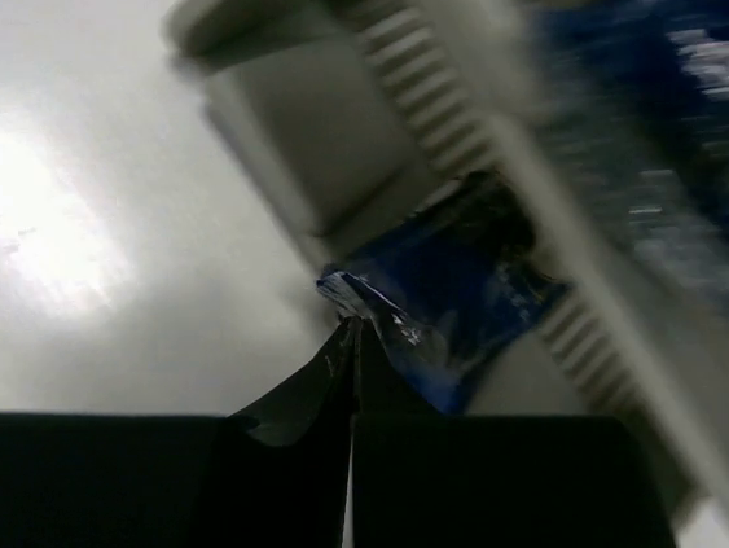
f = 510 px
The distance from the camera to the point at column 134, row 325 is 16 cm.
Taking depth into account, the point at column 192, row 411 and the point at column 486, row 209 are 12 cm apart.
Seen from the camera, the point at column 563, row 179 lies at a depth of 8 cm.
The distance separating the point at column 134, row 325 and the point at column 613, row 56 is roughly 15 cm.
Of the point at column 486, row 209 and the point at column 648, row 170, the more distant from the viewpoint is the point at column 486, row 209.
The point at column 134, row 359 and the point at column 563, row 179 sit about 13 cm from each other.
In this photo, of the point at column 134, row 359 and the point at column 613, row 56, the one closer to the camera is the point at column 613, row 56.
